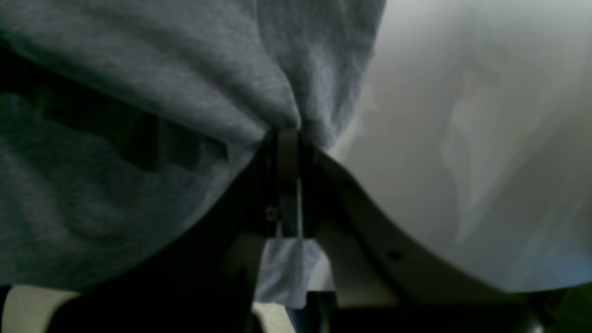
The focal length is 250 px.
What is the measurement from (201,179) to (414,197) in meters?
0.201

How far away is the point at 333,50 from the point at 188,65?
81 millimetres

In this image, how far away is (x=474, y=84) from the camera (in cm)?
24.4

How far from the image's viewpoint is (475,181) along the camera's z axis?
27.5 cm

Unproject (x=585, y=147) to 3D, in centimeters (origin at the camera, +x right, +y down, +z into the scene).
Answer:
(38.8, -2.6, 33.4)

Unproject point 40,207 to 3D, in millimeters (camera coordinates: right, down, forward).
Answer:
(-123, 20, 120)

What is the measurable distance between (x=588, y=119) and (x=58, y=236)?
544 mm

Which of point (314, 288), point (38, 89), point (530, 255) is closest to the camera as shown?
point (38, 89)

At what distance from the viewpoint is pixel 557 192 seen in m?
0.332

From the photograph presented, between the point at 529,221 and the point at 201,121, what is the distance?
410mm

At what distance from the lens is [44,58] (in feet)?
0.351

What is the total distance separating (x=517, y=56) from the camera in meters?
0.257

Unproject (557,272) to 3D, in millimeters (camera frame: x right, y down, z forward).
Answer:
(388, 157, 370)

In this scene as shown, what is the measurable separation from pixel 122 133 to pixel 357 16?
144mm

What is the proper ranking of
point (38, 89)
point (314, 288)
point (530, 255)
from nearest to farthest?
point (38, 89), point (314, 288), point (530, 255)

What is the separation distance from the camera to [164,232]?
0.142 m

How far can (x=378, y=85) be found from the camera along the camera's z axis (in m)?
0.206

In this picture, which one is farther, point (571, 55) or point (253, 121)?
point (571, 55)

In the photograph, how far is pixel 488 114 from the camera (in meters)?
0.260

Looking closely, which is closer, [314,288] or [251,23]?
[251,23]

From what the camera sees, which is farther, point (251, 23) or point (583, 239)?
point (583, 239)

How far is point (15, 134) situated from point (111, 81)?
0.166 feet

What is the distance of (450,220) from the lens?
274mm
